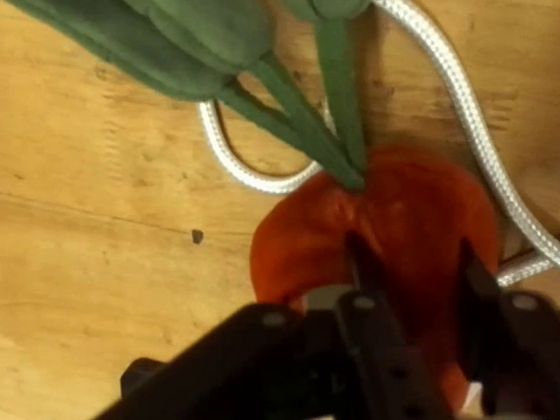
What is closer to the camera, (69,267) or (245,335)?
(245,335)

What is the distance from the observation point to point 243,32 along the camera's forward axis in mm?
163

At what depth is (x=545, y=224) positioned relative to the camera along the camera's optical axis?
0.196m

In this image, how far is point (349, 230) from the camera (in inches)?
6.48

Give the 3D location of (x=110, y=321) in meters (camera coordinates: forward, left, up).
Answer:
(0.277, 0.073, -0.048)

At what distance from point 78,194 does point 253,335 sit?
0.510ft

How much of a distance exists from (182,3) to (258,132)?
0.062 meters

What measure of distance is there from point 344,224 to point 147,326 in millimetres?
136

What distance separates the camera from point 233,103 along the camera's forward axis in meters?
0.178

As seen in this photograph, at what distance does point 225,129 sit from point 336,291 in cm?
8.6

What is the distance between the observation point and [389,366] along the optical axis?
0.099 m

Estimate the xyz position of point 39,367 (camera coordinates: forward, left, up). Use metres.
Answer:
(0.306, 0.114, -0.075)

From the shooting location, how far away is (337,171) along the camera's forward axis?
170mm

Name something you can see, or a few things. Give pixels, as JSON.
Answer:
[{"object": "rope", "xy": [487, 151]}]

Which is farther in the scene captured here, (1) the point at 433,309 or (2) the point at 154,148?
(2) the point at 154,148

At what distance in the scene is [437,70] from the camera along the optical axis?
183 millimetres

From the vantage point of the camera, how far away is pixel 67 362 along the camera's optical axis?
0.298 metres

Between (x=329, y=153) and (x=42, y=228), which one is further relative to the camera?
(x=42, y=228)
